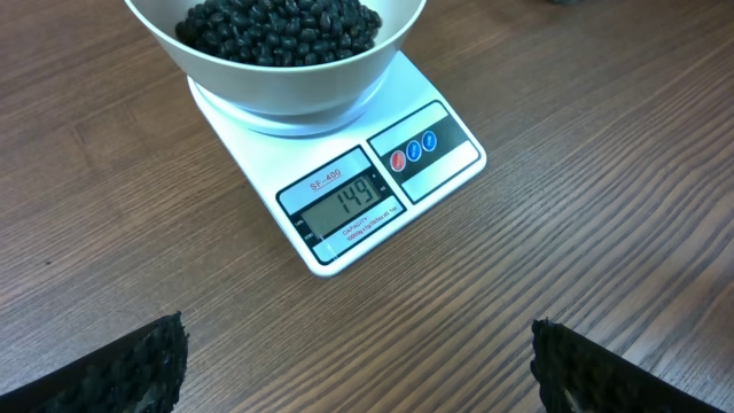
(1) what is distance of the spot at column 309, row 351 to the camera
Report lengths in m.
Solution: ~0.225 m
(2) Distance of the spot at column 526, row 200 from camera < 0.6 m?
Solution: Yes
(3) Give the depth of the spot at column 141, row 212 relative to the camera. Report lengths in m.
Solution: ~0.243 m
